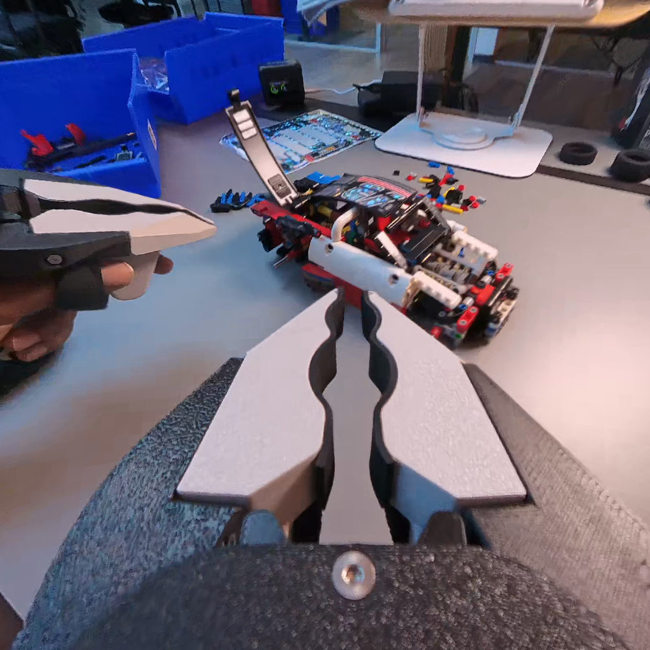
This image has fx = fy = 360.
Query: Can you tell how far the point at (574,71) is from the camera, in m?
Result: approximately 2.855 m
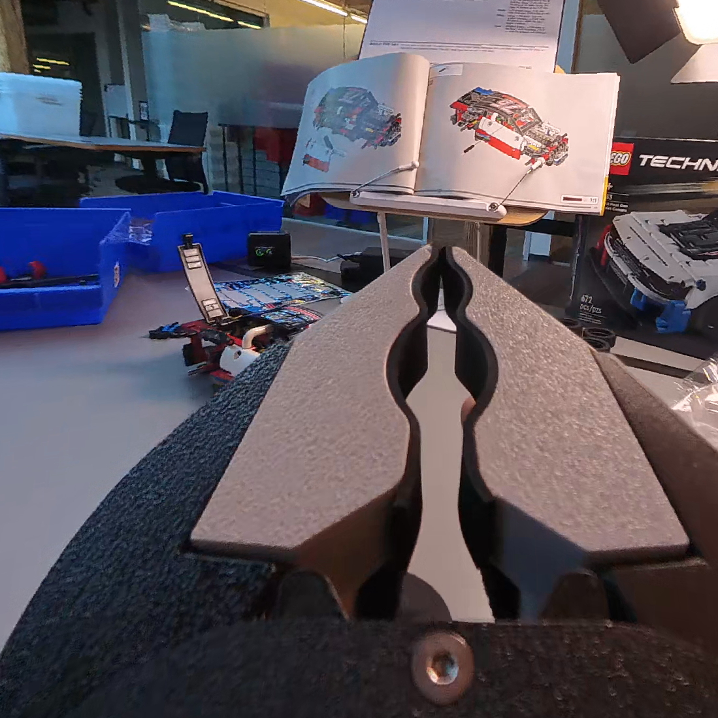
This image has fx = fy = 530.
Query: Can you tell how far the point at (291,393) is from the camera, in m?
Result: approximately 0.090 m
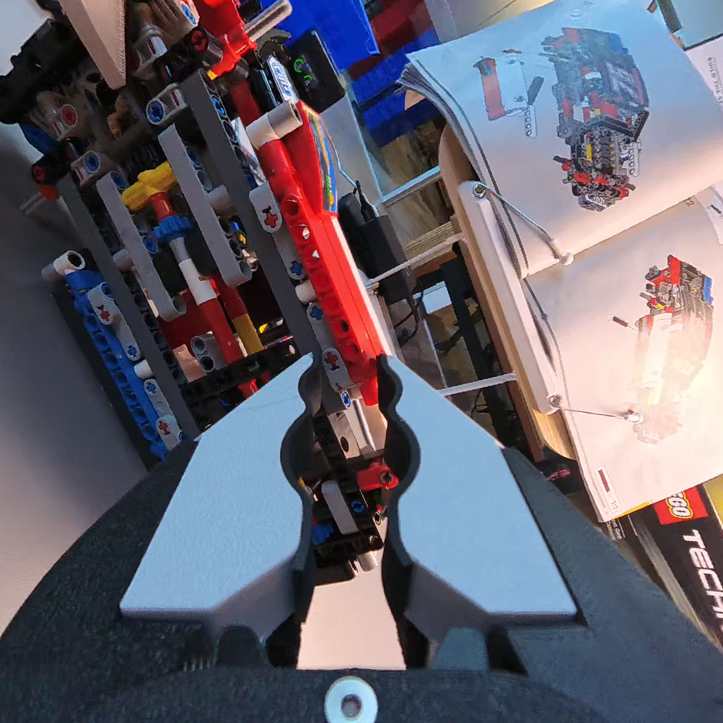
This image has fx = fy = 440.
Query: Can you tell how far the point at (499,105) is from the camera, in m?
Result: approximately 0.380 m
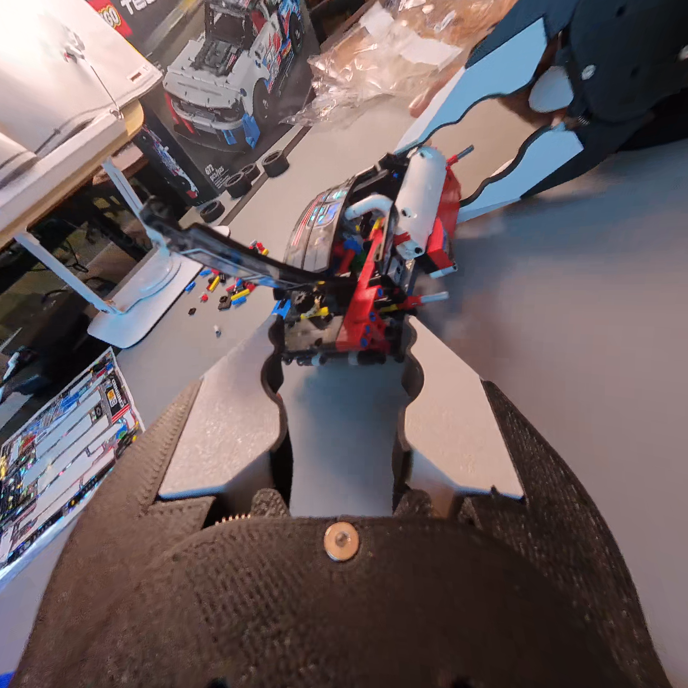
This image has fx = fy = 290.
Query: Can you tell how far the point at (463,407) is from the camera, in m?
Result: approximately 0.082 m
